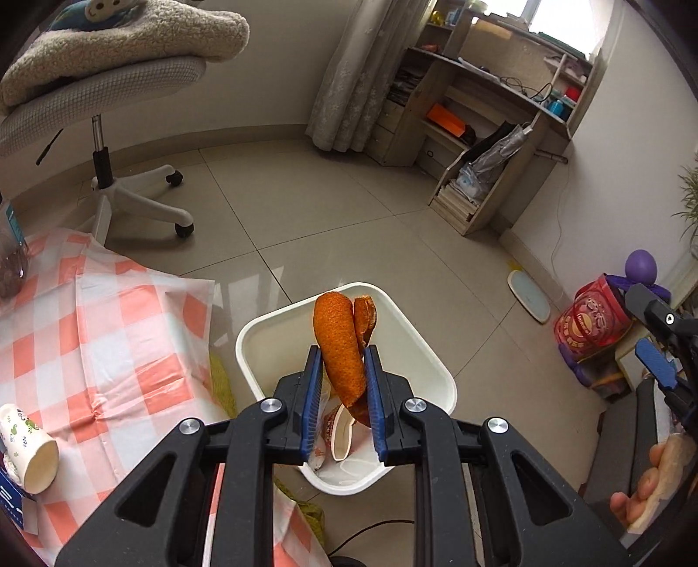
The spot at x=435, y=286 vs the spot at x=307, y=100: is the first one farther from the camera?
no
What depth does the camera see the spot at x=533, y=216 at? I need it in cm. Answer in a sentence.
The distance between the camera and the spot at x=533, y=216 comes out to 105.8 cm.
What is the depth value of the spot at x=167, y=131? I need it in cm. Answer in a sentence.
In this image, the depth of the spot at x=167, y=131 is roughly 86.1 cm.
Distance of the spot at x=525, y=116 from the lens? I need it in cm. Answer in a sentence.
The distance between the lens and the spot at x=525, y=116 is 90.9 cm.
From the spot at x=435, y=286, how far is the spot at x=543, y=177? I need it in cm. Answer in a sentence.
The distance separating the spot at x=435, y=286 and the spot at x=543, y=177 is roughly 88.0 cm.
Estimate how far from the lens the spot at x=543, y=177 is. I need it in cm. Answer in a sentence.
Relative to the camera, the spot at x=543, y=177 sits at a depth of 97.1 cm.
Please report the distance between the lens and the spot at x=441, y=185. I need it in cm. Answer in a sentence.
The depth of the spot at x=441, y=185 is 115.8 cm.
